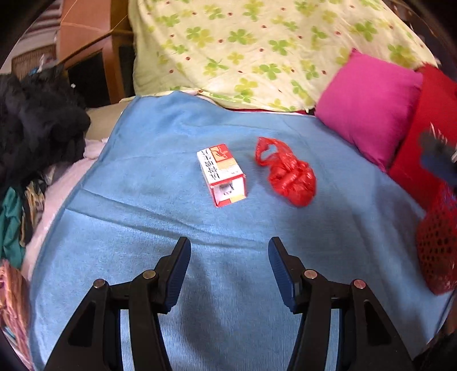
The small red-and-white carton at pixel column 221, row 178 appears at a camera distance of 224mm.
Seen from the camera, the crumpled red plastic bag at pixel column 288, row 173 lies at a depth of 225mm.
To grasp the crumpled red plastic bag at pixel column 288, row 173, the gripper must open about 55mm.
